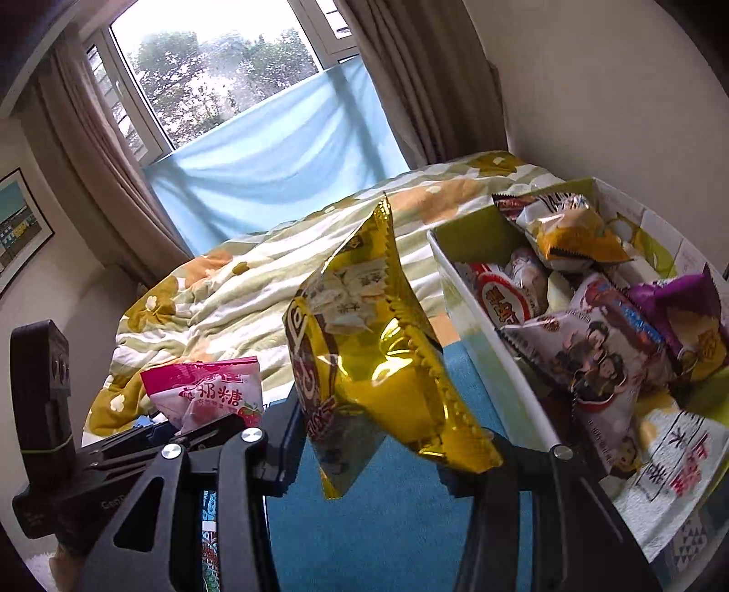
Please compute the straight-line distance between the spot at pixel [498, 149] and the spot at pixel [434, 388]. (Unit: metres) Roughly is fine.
~1.39 metres
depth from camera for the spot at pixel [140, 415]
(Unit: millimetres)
~621 millimetres
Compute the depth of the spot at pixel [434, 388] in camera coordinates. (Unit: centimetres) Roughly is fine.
~7 centimetres
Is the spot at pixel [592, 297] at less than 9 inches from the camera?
yes
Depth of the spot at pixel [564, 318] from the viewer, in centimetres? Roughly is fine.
~11 centimetres
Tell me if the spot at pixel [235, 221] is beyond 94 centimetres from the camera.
yes
